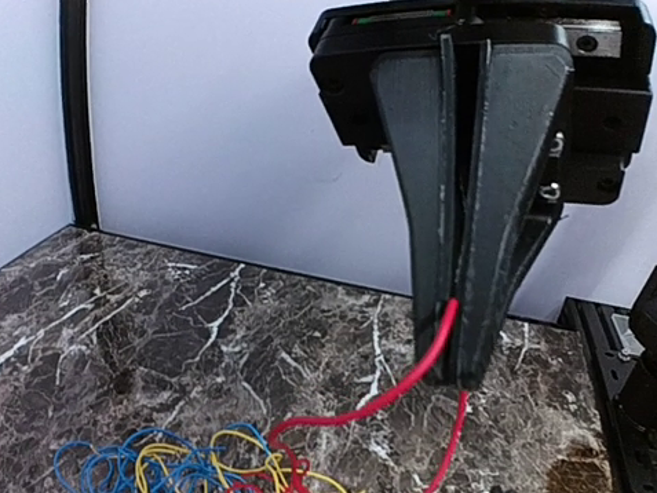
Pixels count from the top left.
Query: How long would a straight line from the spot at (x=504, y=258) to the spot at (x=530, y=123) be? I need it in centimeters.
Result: 3.0 centimeters
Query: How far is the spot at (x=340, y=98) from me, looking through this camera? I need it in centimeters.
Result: 13.7 centimeters
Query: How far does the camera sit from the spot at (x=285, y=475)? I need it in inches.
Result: 12.0 inches
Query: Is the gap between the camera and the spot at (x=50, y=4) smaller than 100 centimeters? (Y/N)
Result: Y
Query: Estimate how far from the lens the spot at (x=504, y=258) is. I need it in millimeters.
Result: 92 millimeters
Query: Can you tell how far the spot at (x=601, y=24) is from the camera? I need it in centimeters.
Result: 10.2 centimeters
